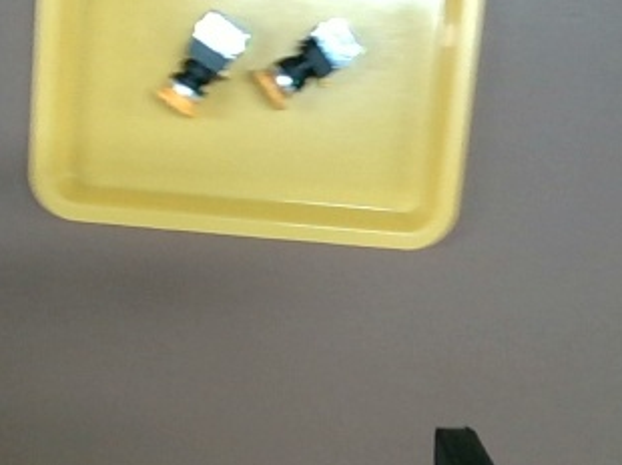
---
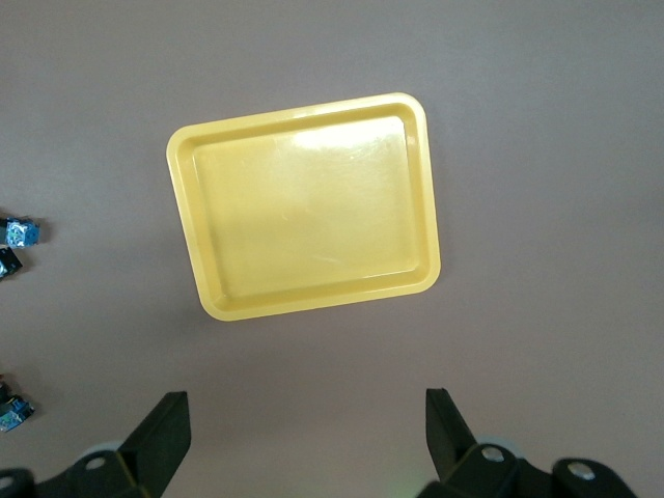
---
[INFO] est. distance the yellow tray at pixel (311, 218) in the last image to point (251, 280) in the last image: 12 centimeters.
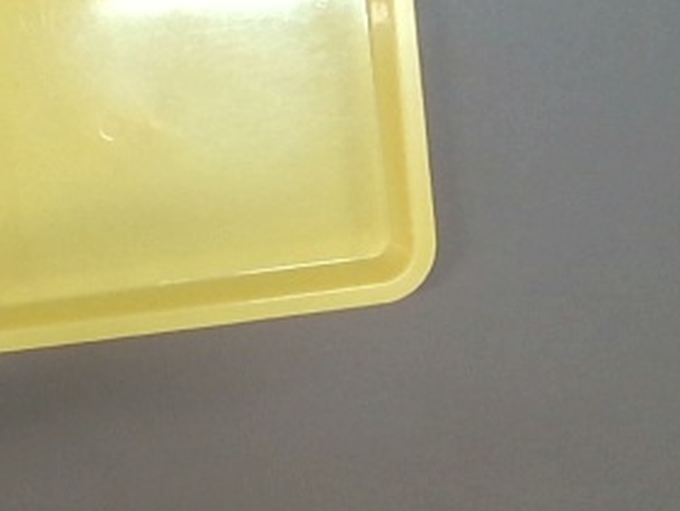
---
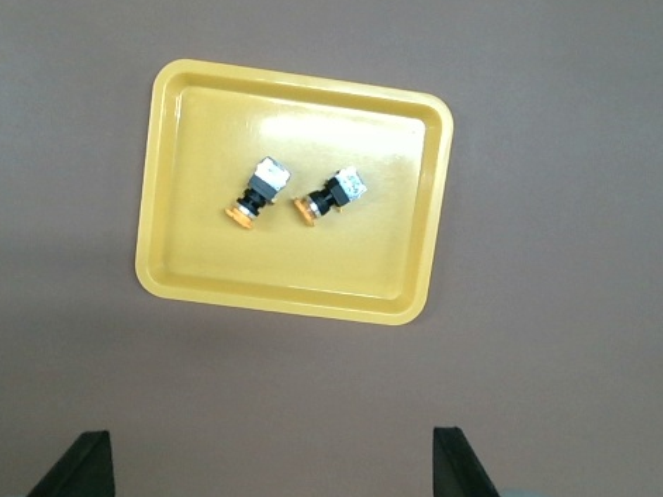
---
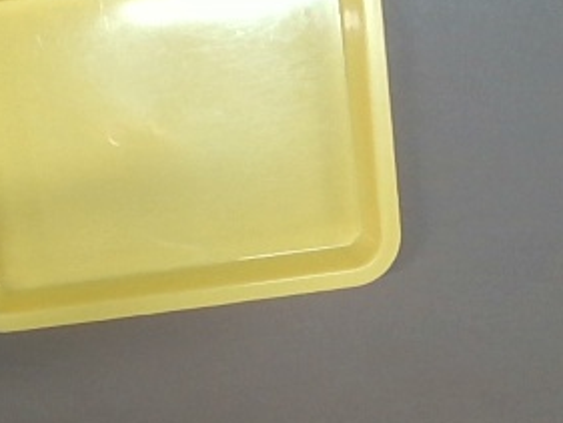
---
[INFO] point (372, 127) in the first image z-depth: 62 centimeters.
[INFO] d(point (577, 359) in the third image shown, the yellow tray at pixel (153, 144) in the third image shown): 32 centimeters.
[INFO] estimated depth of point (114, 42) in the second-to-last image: 60 centimeters.
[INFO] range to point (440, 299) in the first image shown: 66 centimeters.
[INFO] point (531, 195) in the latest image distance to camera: 61 centimeters.
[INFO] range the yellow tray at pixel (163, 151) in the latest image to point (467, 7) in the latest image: 25 centimeters.
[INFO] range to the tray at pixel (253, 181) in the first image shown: 63 centimeters.
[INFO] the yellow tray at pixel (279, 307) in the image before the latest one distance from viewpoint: 62 centimeters.
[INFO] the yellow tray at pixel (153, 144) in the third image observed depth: 60 centimeters.
